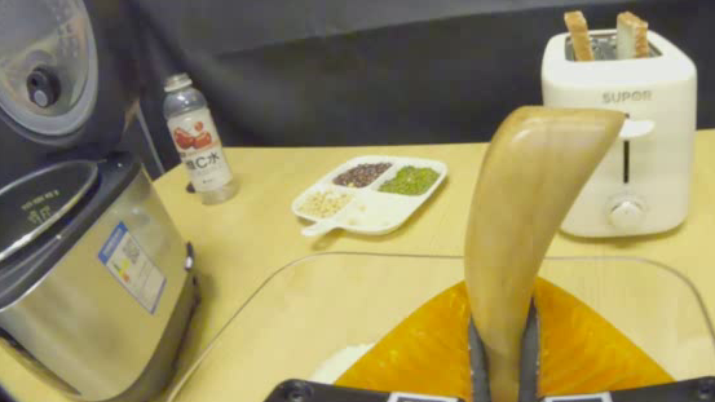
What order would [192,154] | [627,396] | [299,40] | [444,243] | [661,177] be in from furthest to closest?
[299,40]
[192,154]
[444,243]
[661,177]
[627,396]

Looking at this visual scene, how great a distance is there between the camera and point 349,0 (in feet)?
2.018

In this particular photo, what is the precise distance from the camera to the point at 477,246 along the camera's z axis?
0.327ft

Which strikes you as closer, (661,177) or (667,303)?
(667,303)

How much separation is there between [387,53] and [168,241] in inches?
19.18

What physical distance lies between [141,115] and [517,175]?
1025mm

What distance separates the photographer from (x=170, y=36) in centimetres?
79.8

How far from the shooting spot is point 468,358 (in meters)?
0.100

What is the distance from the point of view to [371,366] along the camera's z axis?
10.2cm

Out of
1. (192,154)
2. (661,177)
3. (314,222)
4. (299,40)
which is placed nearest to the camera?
(661,177)

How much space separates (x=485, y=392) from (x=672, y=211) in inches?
11.72

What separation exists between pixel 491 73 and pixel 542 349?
582 mm

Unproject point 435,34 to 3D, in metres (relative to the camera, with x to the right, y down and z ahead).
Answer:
(0.111, -0.290, 0.590)

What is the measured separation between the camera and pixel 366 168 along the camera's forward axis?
548mm

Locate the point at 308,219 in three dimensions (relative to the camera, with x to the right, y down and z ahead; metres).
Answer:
(-0.056, 0.024, 0.469)

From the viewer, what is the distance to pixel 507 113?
0.613m

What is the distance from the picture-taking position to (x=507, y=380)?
0.096 metres

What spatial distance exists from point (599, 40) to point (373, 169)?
32.5 centimetres

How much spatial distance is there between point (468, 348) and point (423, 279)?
0.783 ft

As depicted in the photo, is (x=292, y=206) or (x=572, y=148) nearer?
(x=572, y=148)

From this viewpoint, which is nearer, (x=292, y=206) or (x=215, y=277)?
(x=215, y=277)

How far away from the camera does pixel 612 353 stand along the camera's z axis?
0.086m

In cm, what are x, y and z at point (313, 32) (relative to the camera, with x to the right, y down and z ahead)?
(-9.0, -31.7, 66.8)
